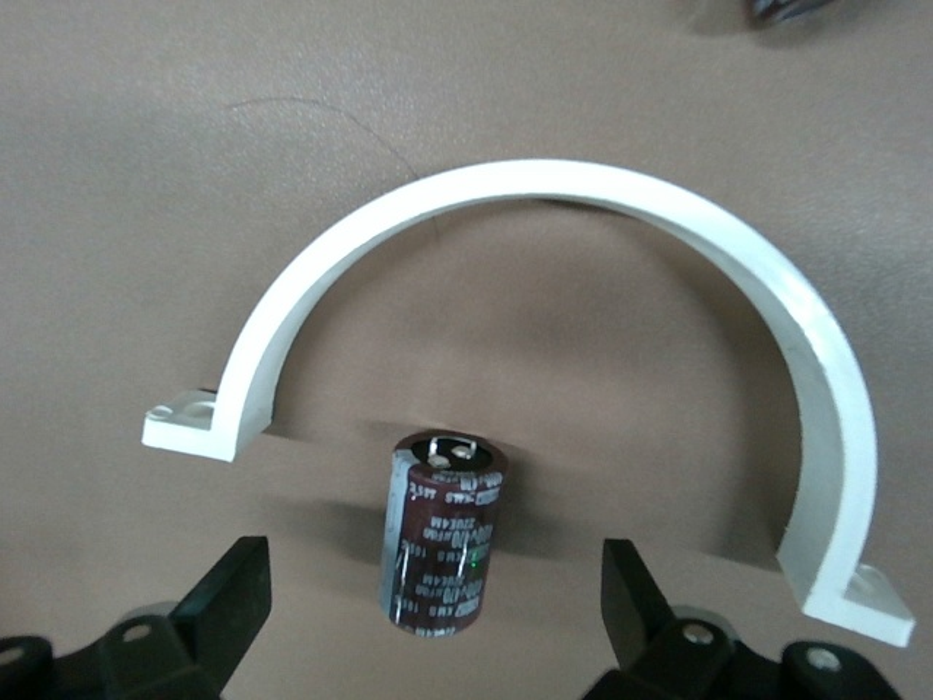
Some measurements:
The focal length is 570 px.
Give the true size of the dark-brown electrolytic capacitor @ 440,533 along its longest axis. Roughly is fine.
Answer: 53 millimeters
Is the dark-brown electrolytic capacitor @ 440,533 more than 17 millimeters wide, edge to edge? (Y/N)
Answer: Y
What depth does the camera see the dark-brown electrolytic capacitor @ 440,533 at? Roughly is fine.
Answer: 138 millimeters
